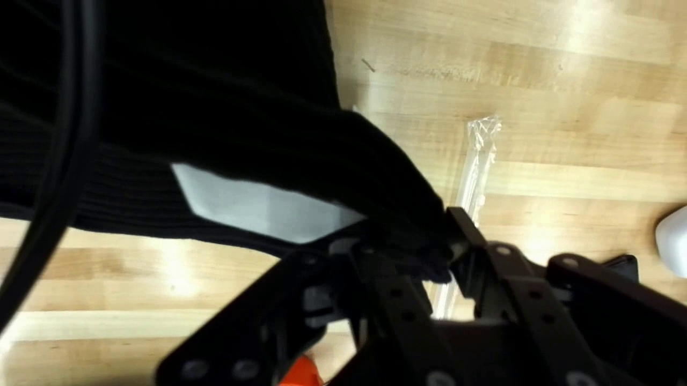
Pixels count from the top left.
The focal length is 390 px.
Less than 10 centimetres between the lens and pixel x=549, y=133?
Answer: No
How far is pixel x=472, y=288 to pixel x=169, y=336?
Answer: 251 millimetres
